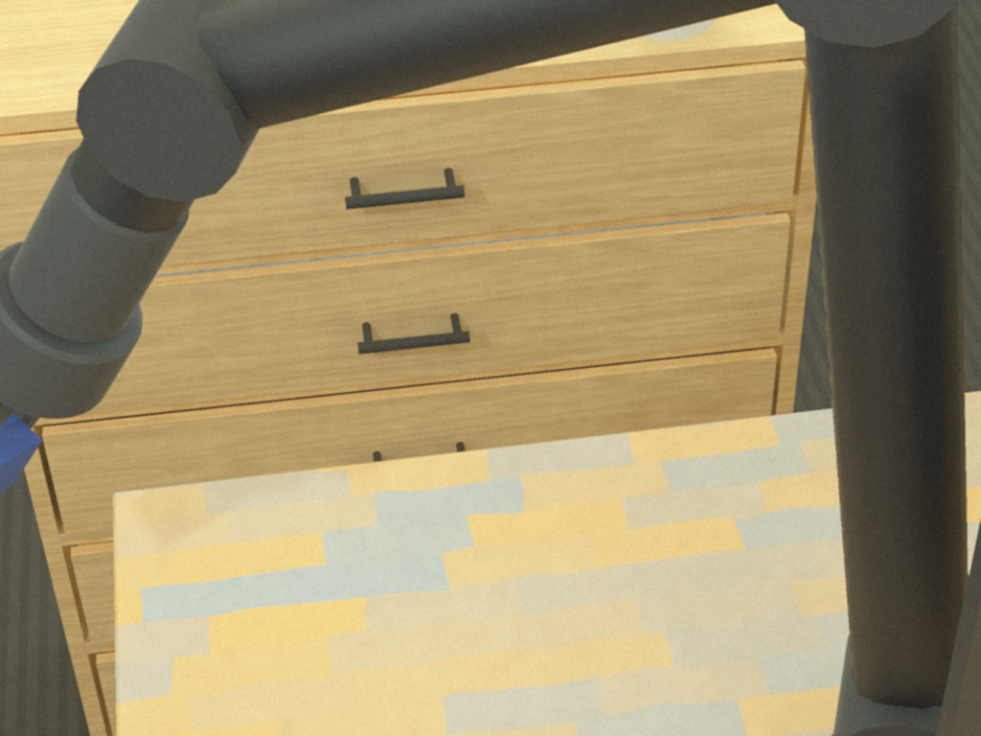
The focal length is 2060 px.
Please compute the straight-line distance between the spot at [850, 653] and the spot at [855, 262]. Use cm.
29.8

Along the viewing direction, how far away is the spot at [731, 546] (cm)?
125.5

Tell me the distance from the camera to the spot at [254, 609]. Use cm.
122.6

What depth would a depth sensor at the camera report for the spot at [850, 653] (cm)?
105.0

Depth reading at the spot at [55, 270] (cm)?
94.8

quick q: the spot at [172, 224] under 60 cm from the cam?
no

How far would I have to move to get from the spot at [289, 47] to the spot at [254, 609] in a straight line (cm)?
47.7

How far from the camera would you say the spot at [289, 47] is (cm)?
84.1

